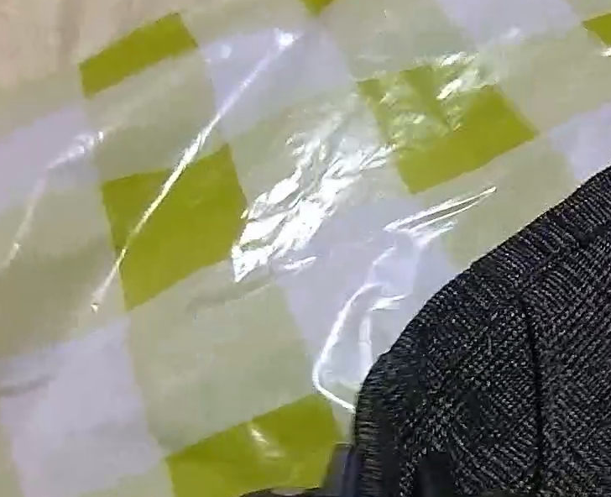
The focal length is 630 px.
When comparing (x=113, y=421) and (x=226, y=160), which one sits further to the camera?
(x=226, y=160)

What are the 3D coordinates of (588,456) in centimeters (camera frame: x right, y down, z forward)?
(6.9, 5.0, 13.7)

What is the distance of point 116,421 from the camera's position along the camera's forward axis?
193mm

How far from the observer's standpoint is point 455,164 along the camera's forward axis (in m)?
0.220

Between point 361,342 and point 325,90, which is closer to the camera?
point 361,342

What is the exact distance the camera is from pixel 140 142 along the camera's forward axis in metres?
0.247

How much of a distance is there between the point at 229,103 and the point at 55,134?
0.075 meters

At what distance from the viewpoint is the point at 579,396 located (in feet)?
0.474

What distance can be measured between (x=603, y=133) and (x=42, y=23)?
1.043 feet

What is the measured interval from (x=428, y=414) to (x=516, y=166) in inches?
4.10

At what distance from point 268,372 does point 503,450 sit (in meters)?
0.078

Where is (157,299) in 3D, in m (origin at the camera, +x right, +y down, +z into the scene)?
(-0.051, 0.017, 0.213)

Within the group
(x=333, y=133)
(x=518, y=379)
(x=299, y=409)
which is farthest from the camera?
(x=333, y=133)

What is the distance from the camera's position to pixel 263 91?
10.06 inches

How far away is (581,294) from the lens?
158 millimetres

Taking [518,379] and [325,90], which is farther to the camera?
[325,90]

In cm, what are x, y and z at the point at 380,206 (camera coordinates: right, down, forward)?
(2.6, -1.5, 21.6)

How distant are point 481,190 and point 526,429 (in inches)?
3.72

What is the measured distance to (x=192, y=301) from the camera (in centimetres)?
21.0

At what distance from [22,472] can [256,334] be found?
95 millimetres

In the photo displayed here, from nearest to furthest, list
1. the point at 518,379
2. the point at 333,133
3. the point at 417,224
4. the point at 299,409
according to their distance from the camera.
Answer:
the point at 518,379, the point at 299,409, the point at 417,224, the point at 333,133

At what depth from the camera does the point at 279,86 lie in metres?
0.256

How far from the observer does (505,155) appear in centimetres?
21.8
